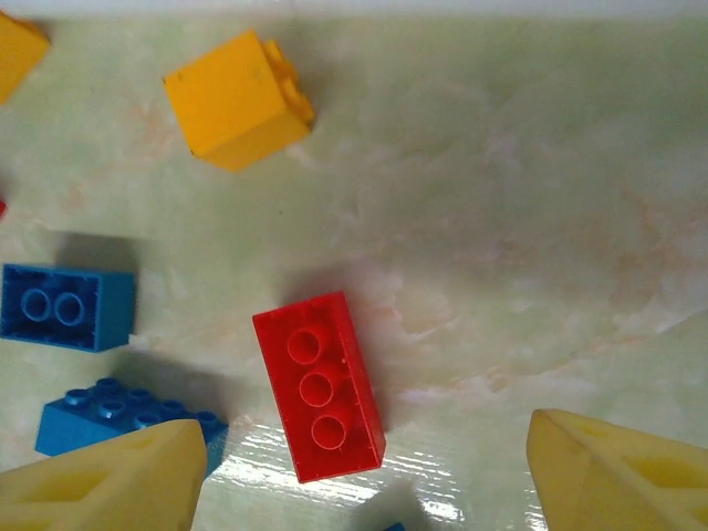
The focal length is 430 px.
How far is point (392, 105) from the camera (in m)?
0.17
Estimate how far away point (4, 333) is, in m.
0.18
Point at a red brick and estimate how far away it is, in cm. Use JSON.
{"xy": [319, 386], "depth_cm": 16.1}
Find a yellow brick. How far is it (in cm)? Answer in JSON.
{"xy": [236, 99], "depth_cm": 14.8}
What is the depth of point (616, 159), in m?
0.16
